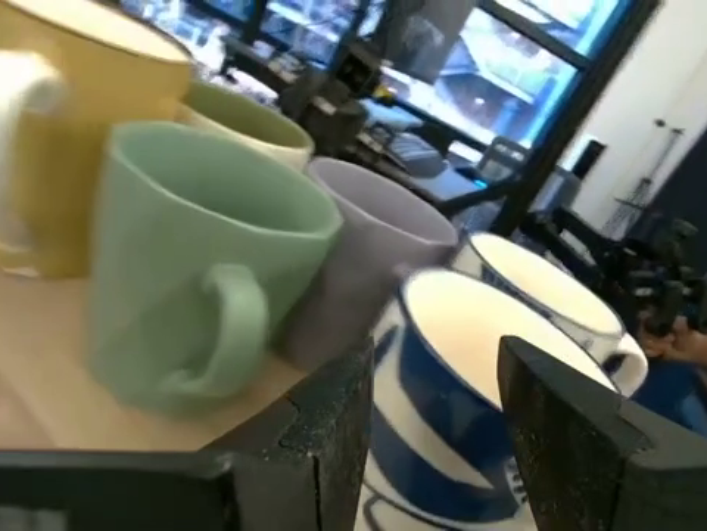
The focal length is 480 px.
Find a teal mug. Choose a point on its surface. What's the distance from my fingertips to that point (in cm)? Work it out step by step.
Where the fingertips would meet: at (434, 353), depth: about 11.0 cm
Teal mug: at (217, 223), depth: about 15.1 cm
Forward = object depth - fingertip depth = 15.1 - 11.0 = 4.1 cm
Right of the fingertips: about -6.5 cm
Down from the fingertips: about -3.4 cm
Straight-line distance = sqrt(forward^2 + right^2 + down^2) = sqrt(4.1^2 + (-6.5)^2 + (-3.4)^2) = 8.4 cm
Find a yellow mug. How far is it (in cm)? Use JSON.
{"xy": [59, 68], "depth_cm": 17.5}
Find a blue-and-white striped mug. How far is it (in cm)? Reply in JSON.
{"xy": [442, 474], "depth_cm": 13.2}
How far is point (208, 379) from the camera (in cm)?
15.0
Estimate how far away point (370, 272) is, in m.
0.23
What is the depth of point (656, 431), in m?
0.06
